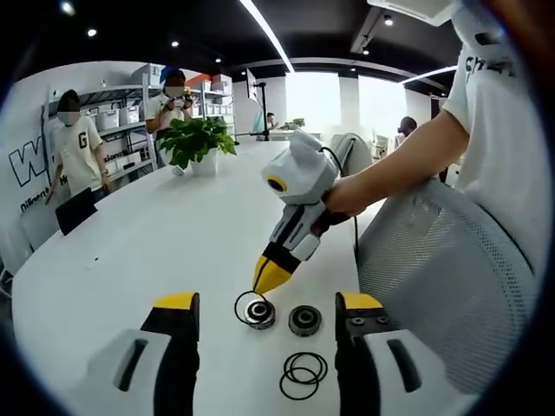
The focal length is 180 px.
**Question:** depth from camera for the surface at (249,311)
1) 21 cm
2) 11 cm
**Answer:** 1) 21 cm

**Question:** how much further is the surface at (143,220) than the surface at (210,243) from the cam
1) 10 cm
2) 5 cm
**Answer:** 1) 10 cm

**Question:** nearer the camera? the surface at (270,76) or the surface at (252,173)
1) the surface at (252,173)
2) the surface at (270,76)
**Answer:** 1) the surface at (252,173)

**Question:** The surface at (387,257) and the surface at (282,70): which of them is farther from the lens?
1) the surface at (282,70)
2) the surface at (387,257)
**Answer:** 1) the surface at (282,70)

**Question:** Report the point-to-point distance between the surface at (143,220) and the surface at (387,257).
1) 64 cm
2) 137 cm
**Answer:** 1) 64 cm

